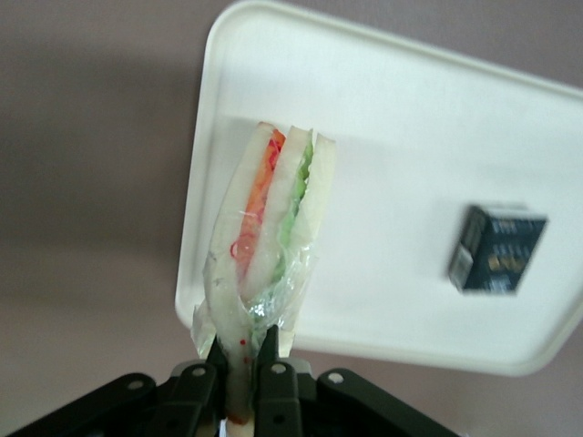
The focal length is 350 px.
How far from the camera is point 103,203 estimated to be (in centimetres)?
26.8

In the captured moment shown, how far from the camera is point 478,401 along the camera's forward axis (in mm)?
390

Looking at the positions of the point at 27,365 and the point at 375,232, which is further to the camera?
the point at 27,365

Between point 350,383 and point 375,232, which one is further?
point 375,232

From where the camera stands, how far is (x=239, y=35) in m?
0.227

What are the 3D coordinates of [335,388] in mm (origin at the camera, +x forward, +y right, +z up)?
(107, 13, -50)

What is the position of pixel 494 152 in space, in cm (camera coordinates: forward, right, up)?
(27.1, 15.4, 5.5)

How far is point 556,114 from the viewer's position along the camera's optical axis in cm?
26.2

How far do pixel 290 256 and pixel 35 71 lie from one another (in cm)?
21.3

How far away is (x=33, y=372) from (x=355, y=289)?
1.018ft

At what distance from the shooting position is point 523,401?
395 millimetres

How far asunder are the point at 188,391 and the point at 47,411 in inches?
13.69

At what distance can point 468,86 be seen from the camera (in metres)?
0.250

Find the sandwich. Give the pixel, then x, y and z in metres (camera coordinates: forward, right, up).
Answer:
(269,228), at (0.161, -0.011, -0.003)

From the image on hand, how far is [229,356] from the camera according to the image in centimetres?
13.8

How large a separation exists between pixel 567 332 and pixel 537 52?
277 mm

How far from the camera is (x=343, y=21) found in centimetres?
22.8

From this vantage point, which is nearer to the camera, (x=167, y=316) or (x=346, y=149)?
(x=346, y=149)
